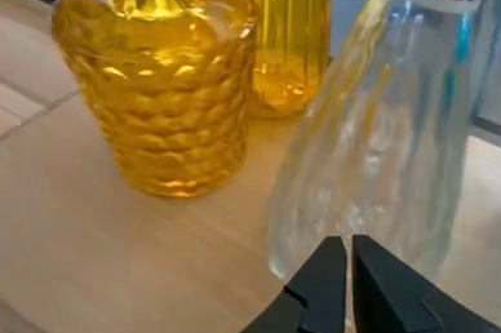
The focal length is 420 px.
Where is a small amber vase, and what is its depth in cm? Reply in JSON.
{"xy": [154, 22], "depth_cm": 14.4}
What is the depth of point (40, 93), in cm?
29.7
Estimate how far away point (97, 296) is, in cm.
15.8
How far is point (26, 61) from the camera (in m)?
0.320
